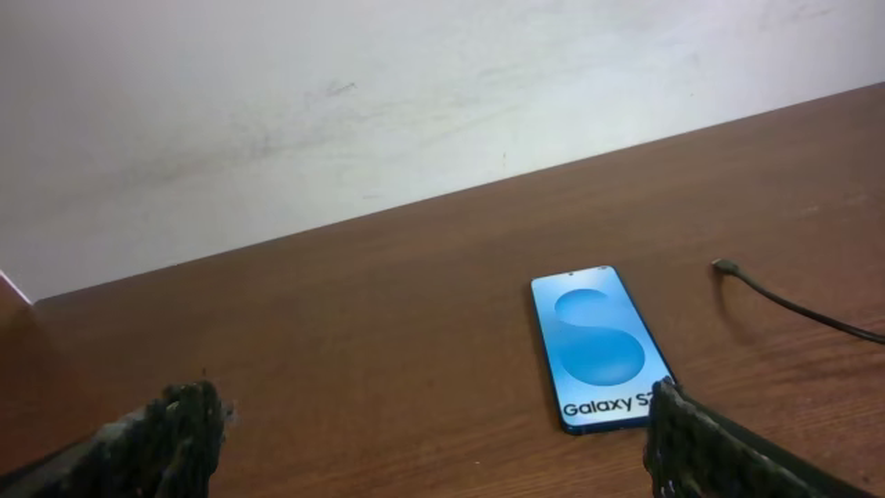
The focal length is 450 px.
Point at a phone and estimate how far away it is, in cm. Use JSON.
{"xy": [606, 364], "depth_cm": 30.4}
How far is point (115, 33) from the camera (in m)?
0.493
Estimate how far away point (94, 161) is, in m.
0.555
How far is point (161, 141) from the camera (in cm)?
55.3
